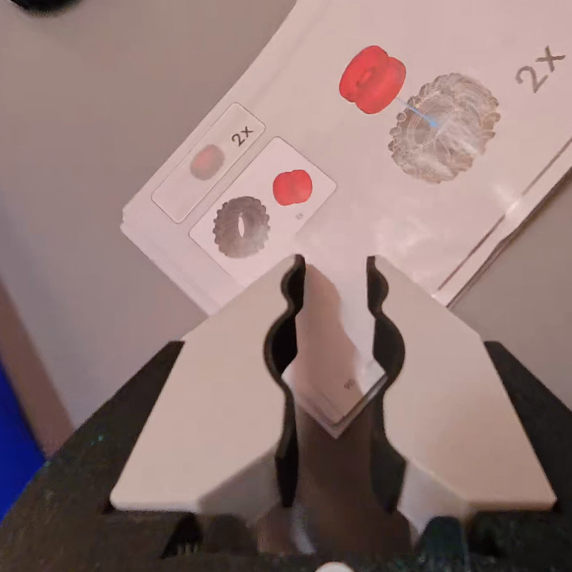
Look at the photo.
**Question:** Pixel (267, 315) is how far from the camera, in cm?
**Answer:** That's 10.6 cm.

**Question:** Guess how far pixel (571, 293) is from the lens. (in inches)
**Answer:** Somewhere near 5.2 in.

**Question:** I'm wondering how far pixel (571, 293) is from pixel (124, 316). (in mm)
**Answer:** About 171 mm apart.

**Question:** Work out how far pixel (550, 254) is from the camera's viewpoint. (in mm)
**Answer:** Close to 136 mm.

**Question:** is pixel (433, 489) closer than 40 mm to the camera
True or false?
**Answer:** False

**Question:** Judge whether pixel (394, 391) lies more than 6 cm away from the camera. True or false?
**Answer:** True

